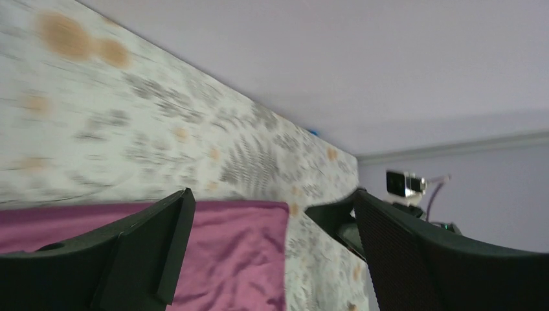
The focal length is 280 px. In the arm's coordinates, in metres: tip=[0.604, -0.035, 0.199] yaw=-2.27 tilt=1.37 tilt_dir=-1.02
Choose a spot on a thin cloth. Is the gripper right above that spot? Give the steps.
Thin cloth: pixel (231, 276)
Where the gripper would land: (100, 213)
Offset right in the image ≈ 0.183 m
Offset up in the image ≈ -0.062 m
Image right, in the arm's axes = (cos(yaw), sin(yaw)) = (cos(-2.27), sin(-2.27)) = (-0.644, -0.765)
Image up, in the arm's axes = (-sin(yaw), cos(yaw)) = (0.765, -0.644)
Move = offset right * image right + offset up * image up = 0.183 * (-0.644, -0.765) + (-0.062) * (0.765, -0.644) = (-0.165, -0.100) m
New position = tip + move = (0.604, -0.035) + (-0.165, -0.100) = (0.439, -0.135) m
Length of the move = sqrt((-0.165)^2 + (-0.100)^2) = 0.193 m
Lined up (within 0.02 m)? 0.193 >= 0.02, so no
